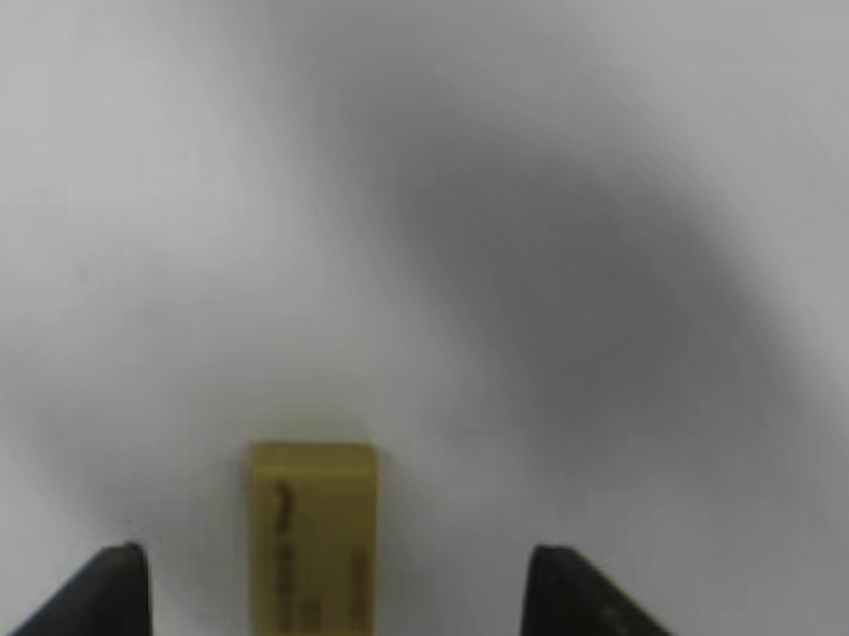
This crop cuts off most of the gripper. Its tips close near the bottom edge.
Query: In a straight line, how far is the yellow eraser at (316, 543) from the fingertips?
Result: around 1.2in
